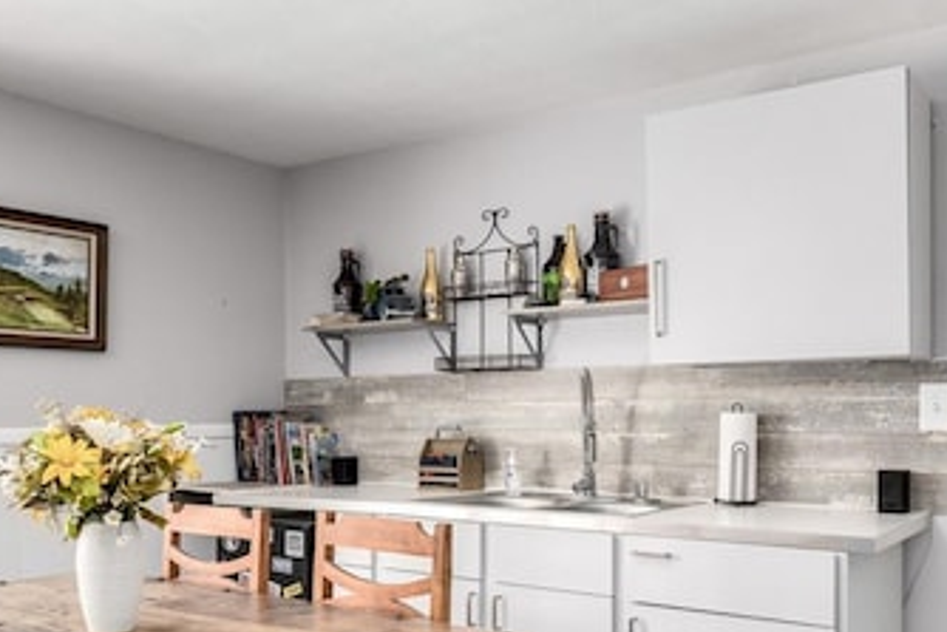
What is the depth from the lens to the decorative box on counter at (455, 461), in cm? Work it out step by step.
Edges: (417, 461), (486, 461)
Actual span across the view ~ 26.5 cm
Span in pixels = 486 - 417 = 69 px
Focal length ~ 960 px
Depth = focal length * actual span / span in pixels = 960 * 26.5 / 69 = 368.7 cm
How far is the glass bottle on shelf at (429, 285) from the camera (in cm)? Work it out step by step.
Edges: (430, 246), (430, 321)
Actual span across the view ~ 29.8 cm
Span in pixels = 321 - 246 = 75 px
Depth = focal length * actual span / span in pixels = 960 * 29.8 / 75 = 381.4 cm
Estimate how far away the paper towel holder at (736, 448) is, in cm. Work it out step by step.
Edges: (739, 404), (736, 505)
Actual span across the view ~ 31.9 cm
Span in pixels = sqrt((739 - 736)**2 + (505 - 404)**2) = 101 px
Depth = focal length * actual span / span in pixels = 960 * 31.9 / 101 = 303.2 cm
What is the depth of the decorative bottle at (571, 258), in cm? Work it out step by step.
Edges: (573, 223), (572, 300)
Actual span across the view ~ 27.0 cm
Span in pixels = sqrt((573 - 572)**2 + (300 - 223)**2) = 77 px
Depth = focal length * actual span / span in pixels = 960 * 27.0 / 77 = 336.6 cm
